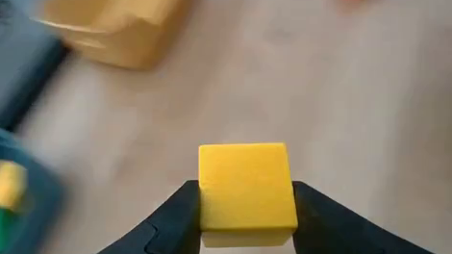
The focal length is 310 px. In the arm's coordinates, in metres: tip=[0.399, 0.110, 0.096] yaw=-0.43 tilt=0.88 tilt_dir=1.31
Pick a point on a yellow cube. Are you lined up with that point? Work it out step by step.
Yellow cube: at (246, 187)
Going straight down, the gripper lands at: (244, 200)
Gap right in the image ≈ 0.001 m
Gap up in the image ≈ 0.000 m
Image right, in the arm's axes = (cos(yaw), sin(yaw)) = (cos(-0.43), sin(-0.43)) = (0.909, -0.417)
Image up, in the arm's axes = (-sin(yaw), cos(yaw)) = (0.417, 0.909)
Move = gap right × image right + gap up × image up = 0.001 × (0.909, -0.417) + 0.000 × (0.417, 0.909) = (0.001, 0.000) m
New position = tip + move = (0.399, 0.110) + (0.001, 0.000) = (0.400, 0.110) m
Distance to move = √(0.001² + 0.000²) = 0.001 m
Lined up (within 0.02 m)? 0.001 < 0.02, so yes
